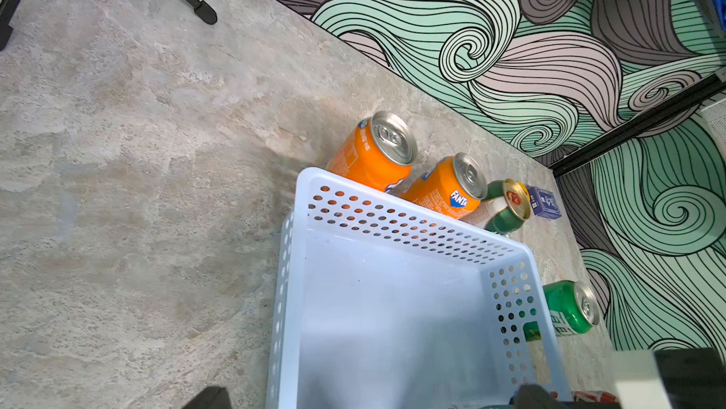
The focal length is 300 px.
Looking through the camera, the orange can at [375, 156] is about 26.1 centimetres away.
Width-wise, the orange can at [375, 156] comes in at 6.3 centimetres.
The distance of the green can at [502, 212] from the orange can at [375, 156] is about 18.8 centimetres.
